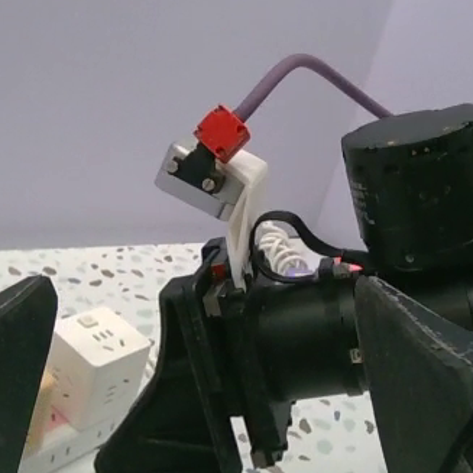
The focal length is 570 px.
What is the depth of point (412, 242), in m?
0.23
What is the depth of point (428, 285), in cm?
24.4
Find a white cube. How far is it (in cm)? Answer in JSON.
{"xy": [99, 355], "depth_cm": 40.4}
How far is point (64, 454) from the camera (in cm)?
40.5
